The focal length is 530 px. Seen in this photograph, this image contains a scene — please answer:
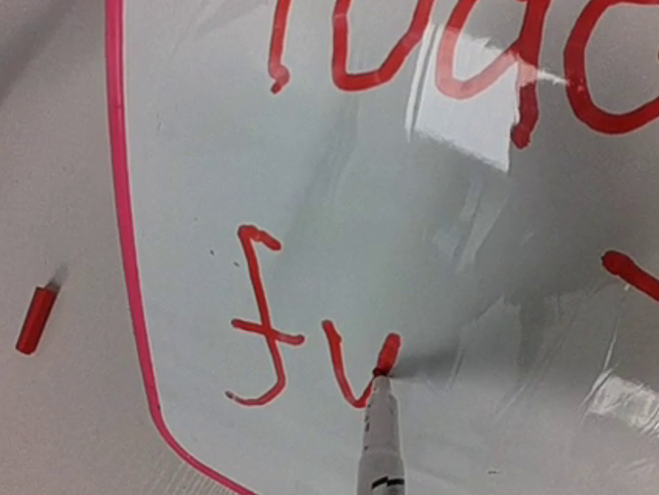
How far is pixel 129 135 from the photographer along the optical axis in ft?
0.473

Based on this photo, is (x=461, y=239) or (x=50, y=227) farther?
(x=50, y=227)

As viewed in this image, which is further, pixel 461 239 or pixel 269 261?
pixel 269 261

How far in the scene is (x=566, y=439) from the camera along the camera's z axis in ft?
0.401

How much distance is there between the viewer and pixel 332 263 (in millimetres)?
130

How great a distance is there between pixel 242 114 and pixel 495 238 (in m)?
0.064

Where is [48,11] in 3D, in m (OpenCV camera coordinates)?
(-0.235, -0.195, 0.374)

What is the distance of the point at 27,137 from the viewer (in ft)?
1.100

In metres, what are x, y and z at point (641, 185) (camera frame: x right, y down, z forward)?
(0.057, -0.012, 0.087)

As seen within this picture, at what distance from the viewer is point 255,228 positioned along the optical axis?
13.8 centimetres

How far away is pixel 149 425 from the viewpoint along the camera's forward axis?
0.836 ft

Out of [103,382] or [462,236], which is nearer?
[462,236]

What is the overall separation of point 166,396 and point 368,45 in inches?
6.27

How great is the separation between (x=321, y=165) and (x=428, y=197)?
0.083ft

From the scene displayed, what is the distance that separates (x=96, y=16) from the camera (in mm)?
351

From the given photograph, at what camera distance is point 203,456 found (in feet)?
0.703

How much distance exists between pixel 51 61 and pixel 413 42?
356 millimetres

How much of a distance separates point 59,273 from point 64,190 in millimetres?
54

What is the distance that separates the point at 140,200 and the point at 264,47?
0.219ft

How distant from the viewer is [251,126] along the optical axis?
0.402 ft

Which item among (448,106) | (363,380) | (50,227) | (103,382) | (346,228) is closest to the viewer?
(448,106)

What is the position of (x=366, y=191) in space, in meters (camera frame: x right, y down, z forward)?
(0.008, -0.012, 0.117)

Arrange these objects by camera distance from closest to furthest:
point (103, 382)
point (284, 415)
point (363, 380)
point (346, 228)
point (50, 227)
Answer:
point (346, 228)
point (363, 380)
point (284, 415)
point (103, 382)
point (50, 227)
